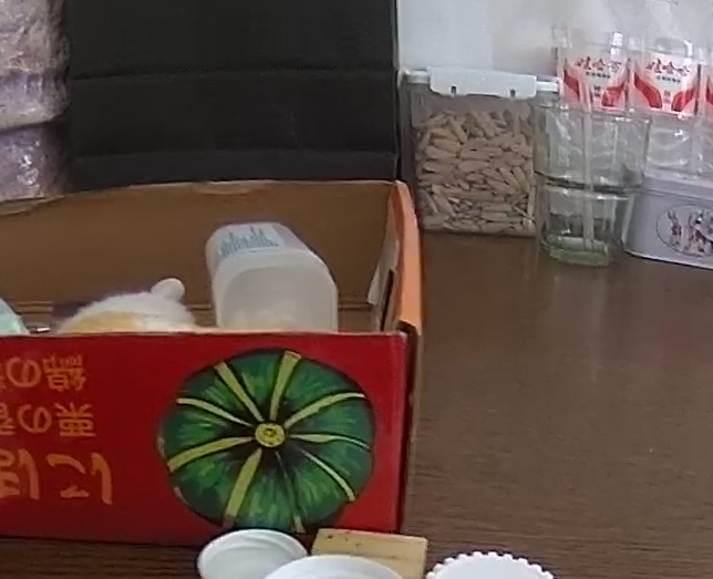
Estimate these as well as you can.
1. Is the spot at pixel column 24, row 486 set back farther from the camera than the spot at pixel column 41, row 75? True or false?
False.
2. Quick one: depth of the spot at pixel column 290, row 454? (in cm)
21.9
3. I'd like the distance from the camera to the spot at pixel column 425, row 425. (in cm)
31.8
